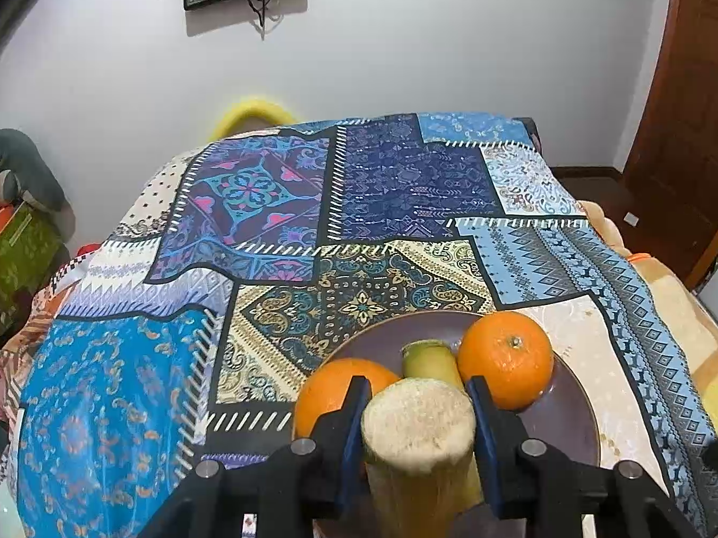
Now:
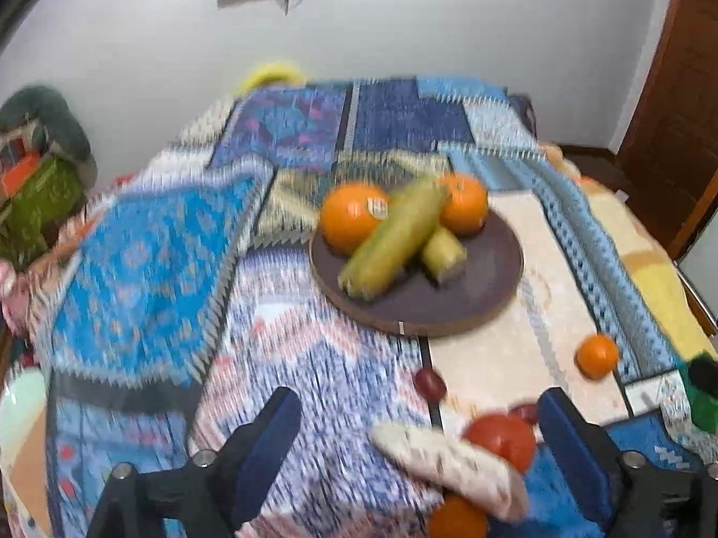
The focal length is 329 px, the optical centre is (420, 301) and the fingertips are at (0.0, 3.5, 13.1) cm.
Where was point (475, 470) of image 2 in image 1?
out of view
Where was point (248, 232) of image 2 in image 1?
[205, 401]
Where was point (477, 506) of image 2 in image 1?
out of view
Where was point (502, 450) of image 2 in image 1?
out of view
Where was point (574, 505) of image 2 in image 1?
out of view
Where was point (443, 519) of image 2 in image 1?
out of view
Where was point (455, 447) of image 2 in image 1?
out of view
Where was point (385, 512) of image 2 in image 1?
out of view
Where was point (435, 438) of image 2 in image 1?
out of view
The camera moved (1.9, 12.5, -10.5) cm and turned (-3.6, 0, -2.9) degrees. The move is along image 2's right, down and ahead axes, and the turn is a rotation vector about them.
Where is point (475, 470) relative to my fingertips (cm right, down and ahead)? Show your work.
In image 1: out of view, so can't triangulate
Depth ≈ 13.6 cm
Right of the camera ≈ 2.5 cm
Down from the camera ≈ 7.8 cm
Offset = (right, down, depth) - fingertips = (2.5, 7.8, 13.6) - (0.0, 3.5, 13.1) = (2.5, 4.3, 0.5) cm
Would the fingertips close on that exact spot? no
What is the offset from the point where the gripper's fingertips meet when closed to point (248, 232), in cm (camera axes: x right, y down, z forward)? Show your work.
In image 1: (205, 401)
Lens distortion: too large to triangulate
Depth ≈ 30.0 cm
Right of the camera ≈ -17.7 cm
Down from the camera ≈ -7.2 cm
Offset = (right, down, depth) - fingertips = (-17.7, -7.2, 30.0) - (0.0, 3.5, 13.1) = (-17.7, -10.7, 16.9) cm
Would the fingertips close on that exact spot? no
